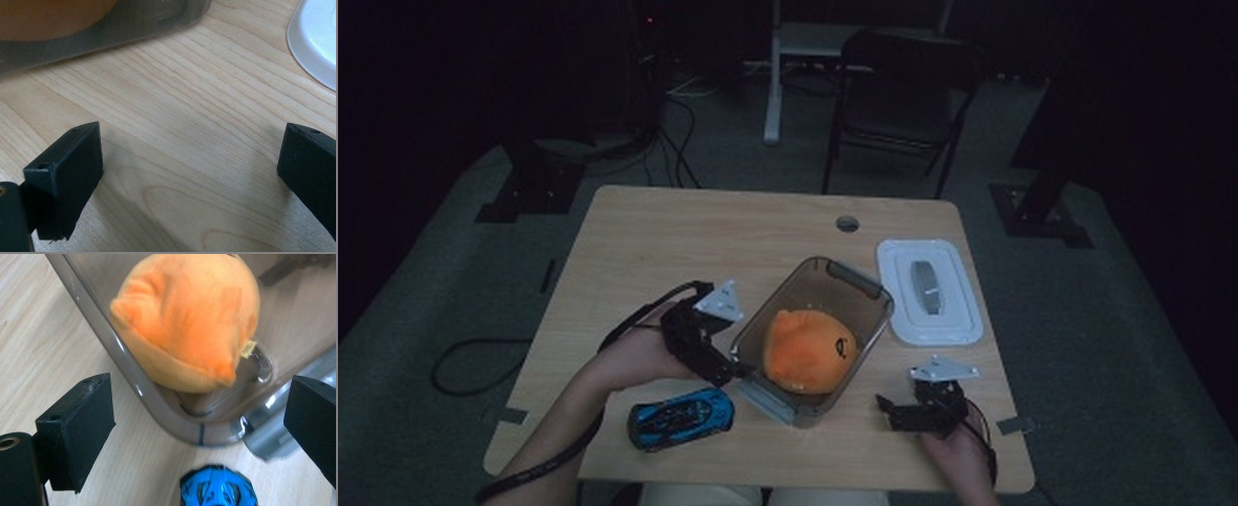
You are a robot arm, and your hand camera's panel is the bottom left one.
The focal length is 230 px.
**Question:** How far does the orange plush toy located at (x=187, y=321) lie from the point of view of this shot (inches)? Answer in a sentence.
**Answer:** The camera is separated from the orange plush toy located at (x=187, y=321) by 6.7 inches.

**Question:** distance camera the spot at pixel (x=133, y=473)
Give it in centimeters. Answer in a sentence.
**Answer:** In camera coordinates, the spot at pixel (x=133, y=473) has a depth of 22.5 centimeters.

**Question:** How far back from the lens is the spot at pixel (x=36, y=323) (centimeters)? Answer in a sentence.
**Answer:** The estimated depth of the spot at pixel (x=36, y=323) from the camera is 29.4 centimeters.

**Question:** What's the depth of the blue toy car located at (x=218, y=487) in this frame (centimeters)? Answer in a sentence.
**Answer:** The z-distance from the camera to the blue toy car located at (x=218, y=487) is 19.4 centimeters.

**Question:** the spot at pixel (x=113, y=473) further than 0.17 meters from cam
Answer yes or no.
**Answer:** yes

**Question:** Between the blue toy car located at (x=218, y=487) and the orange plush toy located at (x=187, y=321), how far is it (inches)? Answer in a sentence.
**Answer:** From the orange plush toy located at (x=187, y=321) to the blue toy car located at (x=218, y=487) it is 5.6 inches.

